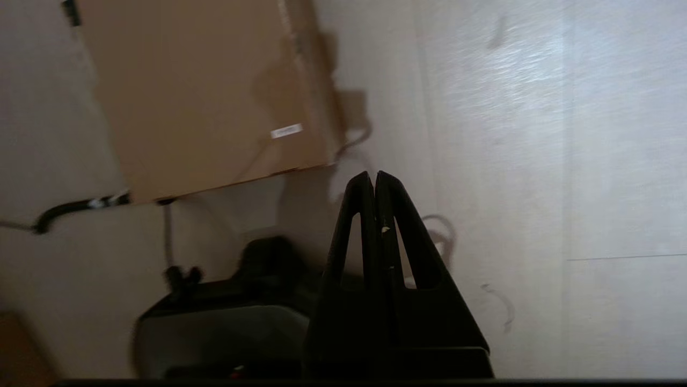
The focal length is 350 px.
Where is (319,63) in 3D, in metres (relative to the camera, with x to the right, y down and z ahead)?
(-0.038, -0.190, 0.498)

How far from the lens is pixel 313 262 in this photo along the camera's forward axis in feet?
2.30

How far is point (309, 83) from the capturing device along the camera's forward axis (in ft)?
1.44

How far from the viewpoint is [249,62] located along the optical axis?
0.44 m

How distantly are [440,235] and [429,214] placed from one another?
0.144 feet

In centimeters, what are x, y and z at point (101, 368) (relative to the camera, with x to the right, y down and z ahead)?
(-73.3, 52.0, 102.3)

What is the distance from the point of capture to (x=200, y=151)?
1.627 feet

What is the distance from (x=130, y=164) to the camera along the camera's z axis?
52.5 cm

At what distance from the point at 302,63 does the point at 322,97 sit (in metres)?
0.07

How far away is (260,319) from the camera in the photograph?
1.578ft

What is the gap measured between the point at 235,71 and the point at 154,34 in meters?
0.13

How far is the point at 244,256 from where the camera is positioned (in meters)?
0.64

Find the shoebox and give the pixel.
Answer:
(204,91)

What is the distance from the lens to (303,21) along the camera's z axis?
1.529ft
